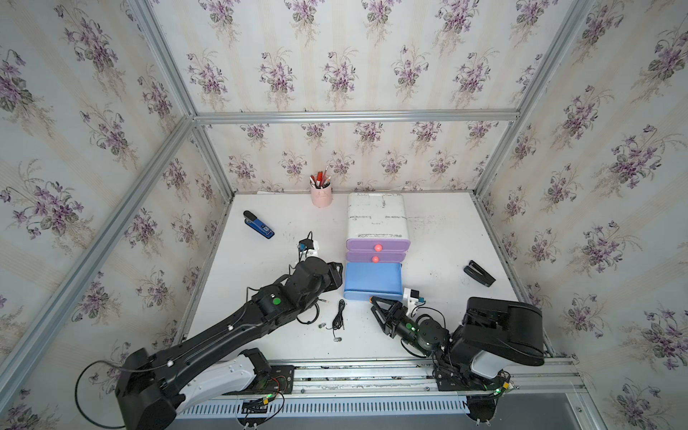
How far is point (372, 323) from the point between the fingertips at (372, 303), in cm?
9.9
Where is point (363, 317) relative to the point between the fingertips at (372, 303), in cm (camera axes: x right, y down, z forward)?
-2.3, 7.1, 7.2
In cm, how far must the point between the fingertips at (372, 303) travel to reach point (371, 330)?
11.1
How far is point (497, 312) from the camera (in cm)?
52.7
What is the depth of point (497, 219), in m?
1.16
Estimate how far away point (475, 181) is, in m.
1.24
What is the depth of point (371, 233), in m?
0.80
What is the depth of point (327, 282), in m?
0.57
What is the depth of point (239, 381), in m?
0.59
